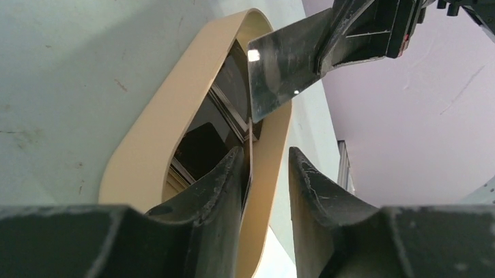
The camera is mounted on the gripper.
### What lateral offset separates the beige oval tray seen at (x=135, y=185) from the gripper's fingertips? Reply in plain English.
The horizontal offset in the image from the tool tip to the beige oval tray seen at (x=135, y=185) is 5.2 centimetres left.

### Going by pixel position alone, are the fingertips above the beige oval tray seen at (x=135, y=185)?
Yes.

